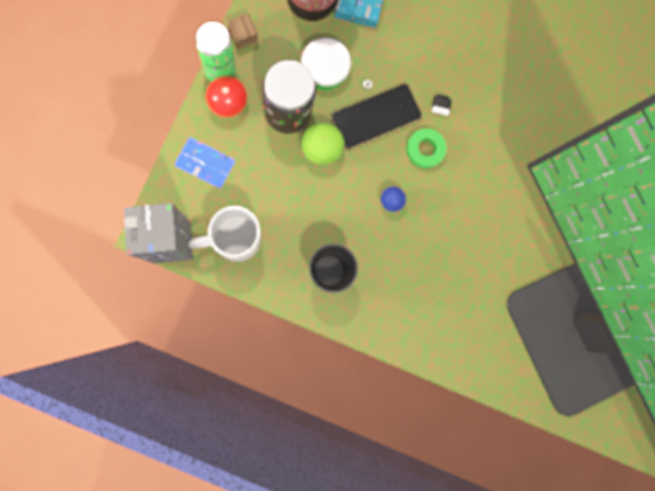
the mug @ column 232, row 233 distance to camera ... 103.6 cm
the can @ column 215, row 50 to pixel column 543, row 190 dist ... 53.3 cm
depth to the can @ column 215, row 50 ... 92.9 cm
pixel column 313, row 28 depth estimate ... 108.4 cm
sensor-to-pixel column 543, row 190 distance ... 93.9 cm
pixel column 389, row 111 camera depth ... 107.3 cm
